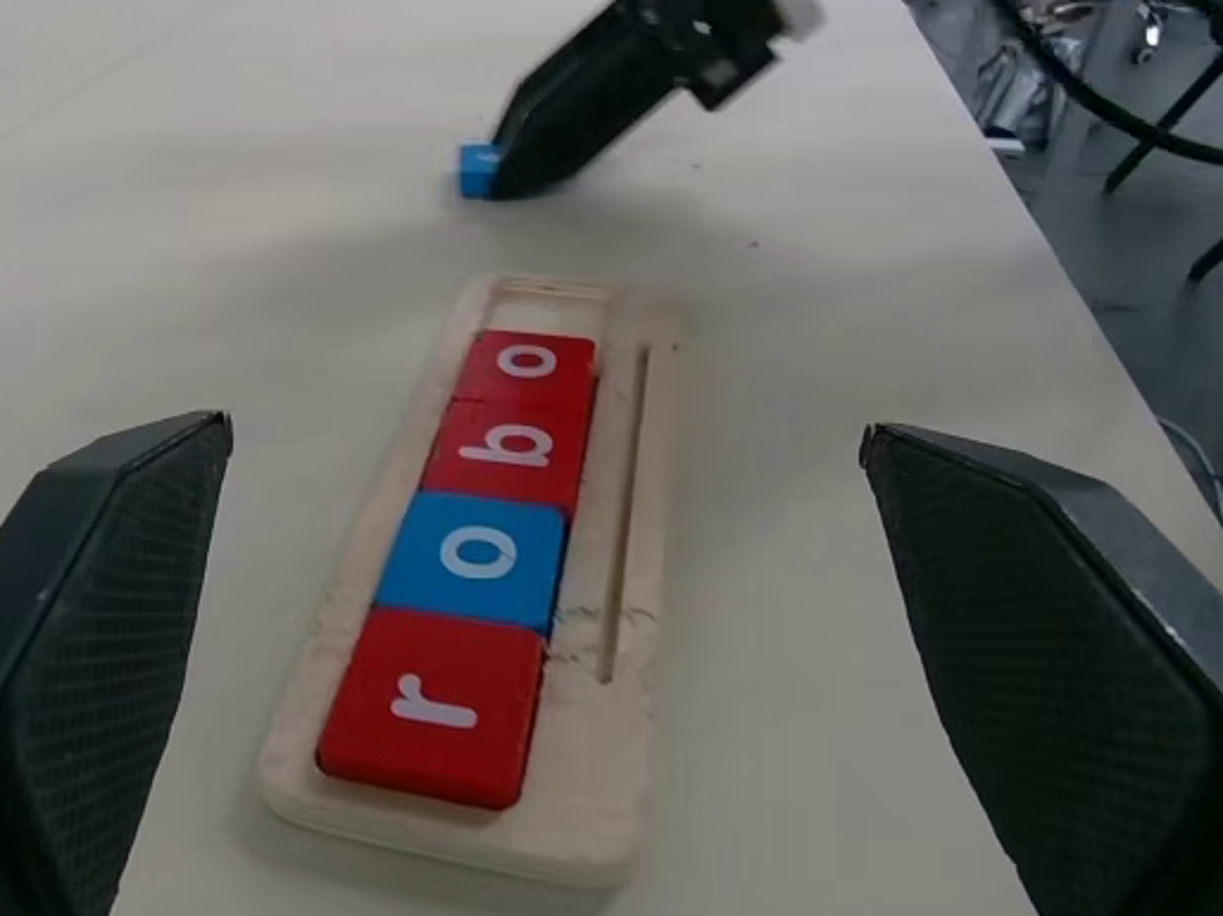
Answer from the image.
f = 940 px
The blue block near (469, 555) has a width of 29 mm.
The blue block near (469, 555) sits 165 mm from the camera.
